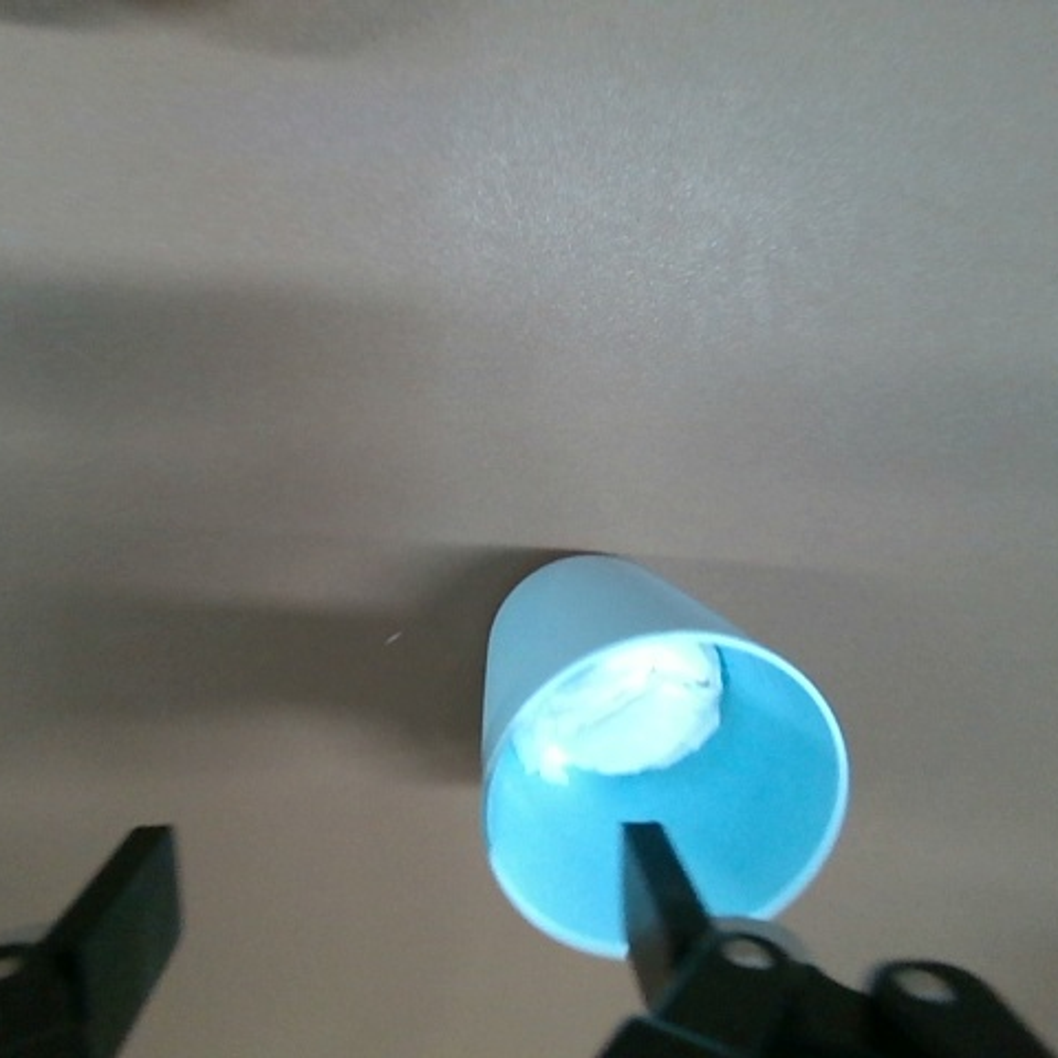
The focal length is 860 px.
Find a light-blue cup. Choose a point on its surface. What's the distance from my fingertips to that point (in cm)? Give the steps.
Where the fingertips would meet: pixel (401, 843), depth ~ 16.4 cm
Light-blue cup: pixel (752, 799), depth ~ 20.8 cm
Forward = object depth - fingertip depth = 20.8 - 16.4 = 4.4 cm
Right of the fingertips ~ 8.3 cm
Down from the fingertips ~ 0.6 cm
Total distance = sqrt(forward**2 + right**2 + down**2) = sqrt(4.4**2 + 8.3**2 + 0.6**2) = 9.4 cm
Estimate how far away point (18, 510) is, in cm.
22.6
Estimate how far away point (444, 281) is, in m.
0.216
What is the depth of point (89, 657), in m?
0.240
